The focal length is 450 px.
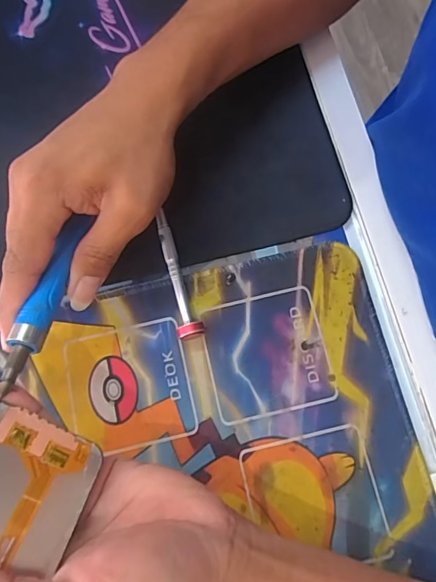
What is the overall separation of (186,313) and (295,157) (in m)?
0.139

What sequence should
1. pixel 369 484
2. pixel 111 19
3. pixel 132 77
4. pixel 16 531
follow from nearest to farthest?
pixel 16 531 < pixel 132 77 < pixel 369 484 < pixel 111 19

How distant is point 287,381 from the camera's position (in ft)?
0.985

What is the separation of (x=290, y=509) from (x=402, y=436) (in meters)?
0.082

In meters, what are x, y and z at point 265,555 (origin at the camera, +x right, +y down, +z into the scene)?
(0.023, 0.126, 0.235)

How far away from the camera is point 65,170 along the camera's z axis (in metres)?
0.228

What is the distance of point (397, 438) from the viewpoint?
29.4 centimetres

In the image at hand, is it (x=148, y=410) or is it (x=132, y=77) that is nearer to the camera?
(x=132, y=77)

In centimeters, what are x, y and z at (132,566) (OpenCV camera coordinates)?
(-3.5, 11.1, 19.7)

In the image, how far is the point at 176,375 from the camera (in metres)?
0.302

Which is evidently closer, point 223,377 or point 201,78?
point 201,78

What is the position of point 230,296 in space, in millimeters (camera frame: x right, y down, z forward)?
(8, 2, 309)

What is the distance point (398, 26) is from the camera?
1397 mm

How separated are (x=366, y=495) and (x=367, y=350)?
0.280 feet

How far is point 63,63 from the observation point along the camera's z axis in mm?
346

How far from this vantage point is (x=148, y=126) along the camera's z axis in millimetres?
246

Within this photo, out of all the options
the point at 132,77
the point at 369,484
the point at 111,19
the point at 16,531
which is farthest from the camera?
the point at 111,19

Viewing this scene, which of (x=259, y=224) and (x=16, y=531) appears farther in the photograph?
(x=259, y=224)

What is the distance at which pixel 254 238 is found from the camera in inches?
12.44

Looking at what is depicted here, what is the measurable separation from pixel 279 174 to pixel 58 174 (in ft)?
0.527

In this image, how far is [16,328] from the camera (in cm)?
23.5

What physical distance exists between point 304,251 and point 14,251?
18.5cm

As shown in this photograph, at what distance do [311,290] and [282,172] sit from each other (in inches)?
3.47
